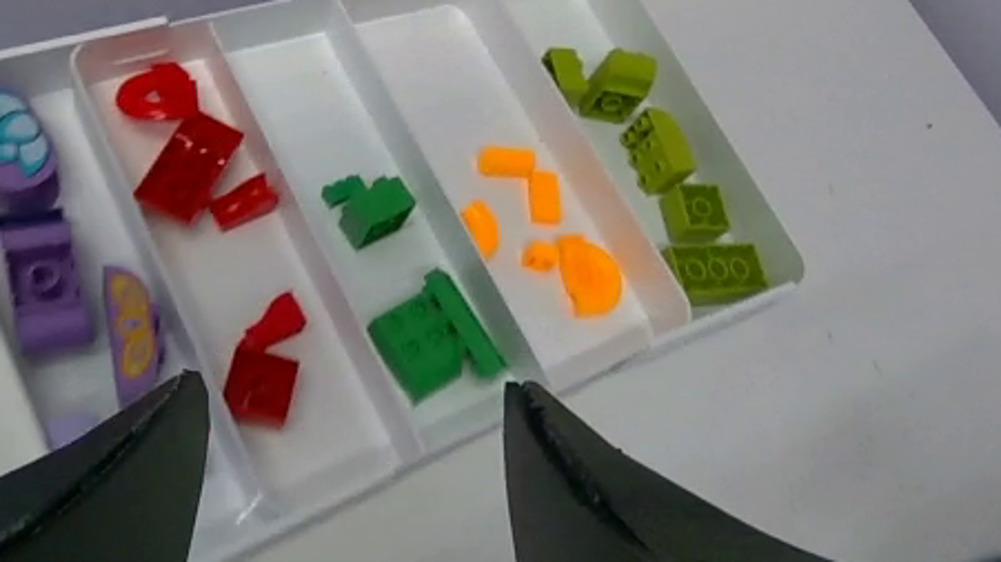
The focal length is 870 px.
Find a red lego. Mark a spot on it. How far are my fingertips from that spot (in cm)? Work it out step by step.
Where the fingertips would meet: at (353, 393), depth ≈ 14.9 cm
Red lego: at (191, 163), depth ≈ 45.3 cm
Ahead = object depth - fingertip depth = 45.3 - 14.9 = 30.4 cm
Right of the fingertips ≈ -9.6 cm
Down from the fingertips ≈ -8.4 cm
Total distance = √(ahead² + right² + down²) = √(30.4² + (-9.6)² + (-8.4)²) = 33.0 cm
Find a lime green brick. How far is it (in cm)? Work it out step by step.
Position in the image: (693, 207)
Edge pixels: (664, 220), (724, 205)
Apparent span = √((724 - 664)² + (220 - 205)²) = 62 px
Actual span ≈ 4.0 cm
Depth = focal length × actual span / apparent span = 870 × 4.0 / 62 = 56.1 cm
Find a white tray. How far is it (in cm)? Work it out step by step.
Position in the image: (378, 78)
Edge pixels: (264, 6), (470, 437)
Apparent span = √((470 - 264)² + (437 - 6)²) = 478 px
Actual span ≈ 26.9 cm
Depth = focal length × actual span / apparent span = 870 × 26.9 / 478 = 49.0 cm
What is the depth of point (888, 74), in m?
0.688
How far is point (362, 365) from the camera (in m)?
0.445
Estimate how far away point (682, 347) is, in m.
0.522
